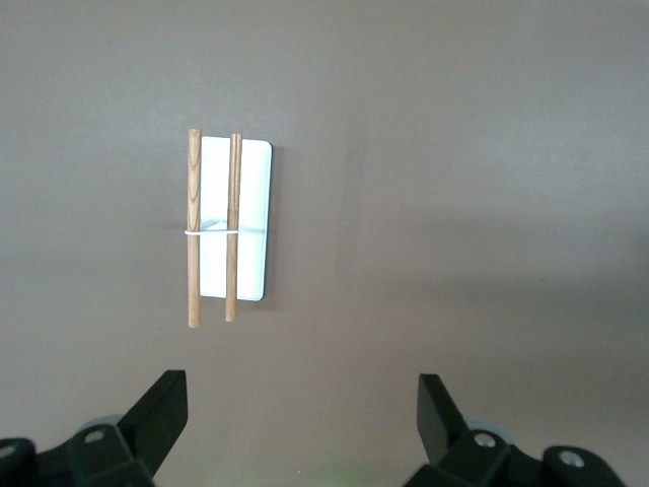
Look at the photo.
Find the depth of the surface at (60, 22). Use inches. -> The surface at (60, 22) sits about 21.7in away.
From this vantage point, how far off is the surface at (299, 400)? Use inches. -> It's 25.2in away.
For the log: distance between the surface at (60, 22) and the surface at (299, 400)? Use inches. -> roughly 26.1in
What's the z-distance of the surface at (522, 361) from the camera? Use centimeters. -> Looks like 61.6cm.
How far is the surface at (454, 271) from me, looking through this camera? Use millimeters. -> 595mm, roughly.
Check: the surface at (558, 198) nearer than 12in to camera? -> No
